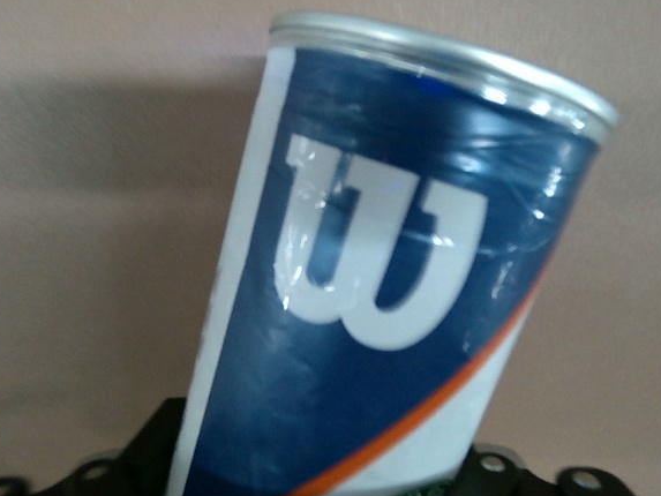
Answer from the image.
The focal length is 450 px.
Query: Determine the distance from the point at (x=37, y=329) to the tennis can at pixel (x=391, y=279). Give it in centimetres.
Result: roughly 12.2 cm
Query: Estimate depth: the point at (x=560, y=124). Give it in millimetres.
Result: roughly 98 mm
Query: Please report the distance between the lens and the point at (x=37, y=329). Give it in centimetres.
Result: roughly 14.7 cm
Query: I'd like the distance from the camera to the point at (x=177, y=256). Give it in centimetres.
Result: roughly 14.2 cm
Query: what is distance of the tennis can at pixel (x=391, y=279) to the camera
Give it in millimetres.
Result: roughly 96 mm
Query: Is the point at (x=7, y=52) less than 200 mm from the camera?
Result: yes
